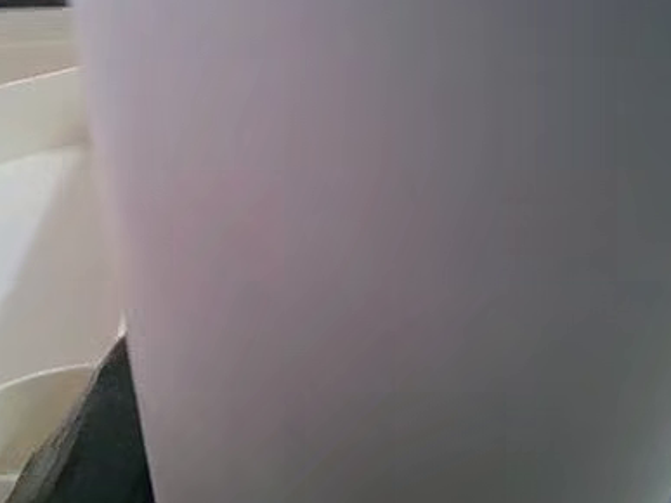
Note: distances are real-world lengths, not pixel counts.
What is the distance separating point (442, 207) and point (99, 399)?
1.53 inches

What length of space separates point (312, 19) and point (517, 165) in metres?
0.016

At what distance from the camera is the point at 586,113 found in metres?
0.045

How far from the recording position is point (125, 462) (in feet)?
0.199

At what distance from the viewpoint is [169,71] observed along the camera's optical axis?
4.9 cm

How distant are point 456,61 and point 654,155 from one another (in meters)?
0.014

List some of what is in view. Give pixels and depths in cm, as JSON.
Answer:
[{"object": "leg", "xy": [423, 217], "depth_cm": 4.8}]

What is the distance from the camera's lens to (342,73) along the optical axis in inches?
1.75

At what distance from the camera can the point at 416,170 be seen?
0.046 m

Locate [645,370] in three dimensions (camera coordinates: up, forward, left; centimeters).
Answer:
(-0.9, 5.5, -2.3)

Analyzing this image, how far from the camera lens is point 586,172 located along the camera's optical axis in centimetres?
4.6

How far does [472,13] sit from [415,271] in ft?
0.057

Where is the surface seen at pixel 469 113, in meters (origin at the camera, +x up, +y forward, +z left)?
(0.009, 0.045, -0.008)

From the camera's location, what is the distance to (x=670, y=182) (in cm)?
4.7

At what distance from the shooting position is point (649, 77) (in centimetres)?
4.4
